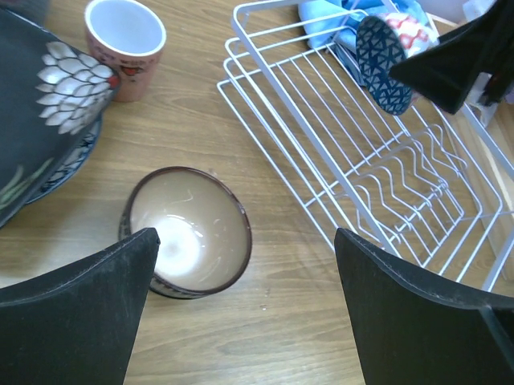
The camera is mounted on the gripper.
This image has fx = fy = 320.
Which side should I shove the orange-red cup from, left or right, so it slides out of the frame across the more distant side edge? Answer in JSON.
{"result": "left"}
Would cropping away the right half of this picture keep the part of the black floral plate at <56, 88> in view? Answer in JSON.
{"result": "yes"}
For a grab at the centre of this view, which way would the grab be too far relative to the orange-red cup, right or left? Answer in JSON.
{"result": "right"}
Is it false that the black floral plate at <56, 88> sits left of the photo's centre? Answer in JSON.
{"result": "no"}
